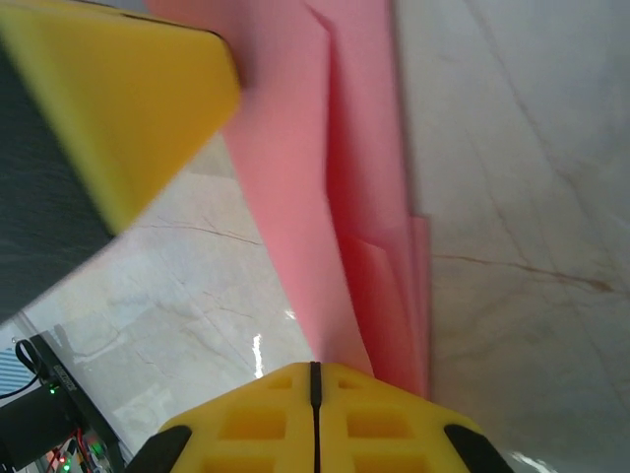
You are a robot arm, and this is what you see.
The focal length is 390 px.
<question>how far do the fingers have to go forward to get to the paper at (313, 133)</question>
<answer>13 millimetres.</answer>
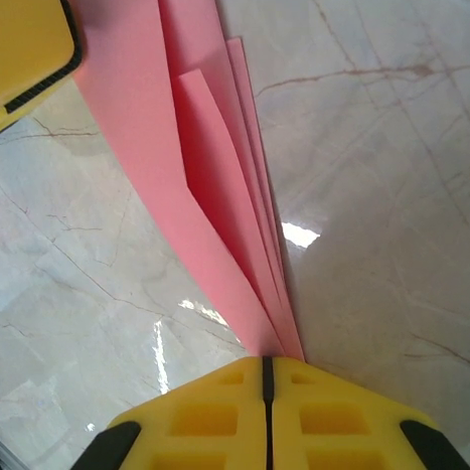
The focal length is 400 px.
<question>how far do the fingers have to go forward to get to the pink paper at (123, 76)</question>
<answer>22 millimetres.</answer>
